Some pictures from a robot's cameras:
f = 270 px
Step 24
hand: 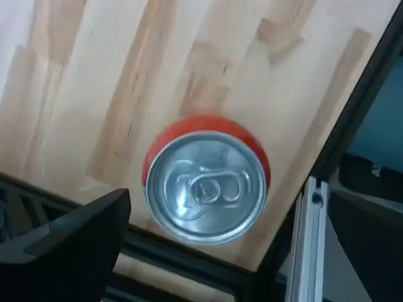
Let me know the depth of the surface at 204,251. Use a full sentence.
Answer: The surface at 204,251 lies at roughly 26.9 centimeters from the camera.
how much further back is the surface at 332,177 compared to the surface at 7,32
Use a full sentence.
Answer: The surface at 332,177 is farther from the camera than the surface at 7,32 by 4.1 centimeters.
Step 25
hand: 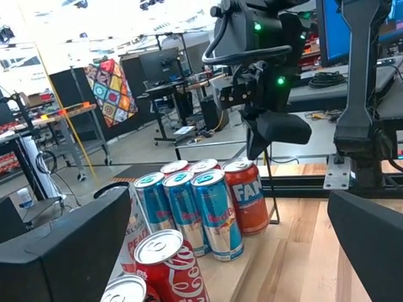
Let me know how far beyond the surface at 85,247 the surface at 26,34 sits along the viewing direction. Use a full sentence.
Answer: With the surface at 85,247 set to zero depth, the surface at 26,34 sits at 455.2 centimeters.
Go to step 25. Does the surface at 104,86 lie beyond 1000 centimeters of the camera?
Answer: no
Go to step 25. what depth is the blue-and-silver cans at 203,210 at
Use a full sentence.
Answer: The z-distance from the camera to the blue-and-silver cans at 203,210 is 40.0 centimeters.
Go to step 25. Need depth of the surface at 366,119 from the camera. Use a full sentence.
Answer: Seen from the camera, the surface at 366,119 lies at a depth of 48.6 centimeters.
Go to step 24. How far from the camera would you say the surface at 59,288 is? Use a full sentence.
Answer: The surface at 59,288 sits 6.5 centimeters from the camera.
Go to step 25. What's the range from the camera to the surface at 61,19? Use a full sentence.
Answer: From the lens, the surface at 61,19 is about 482.9 centimeters away.
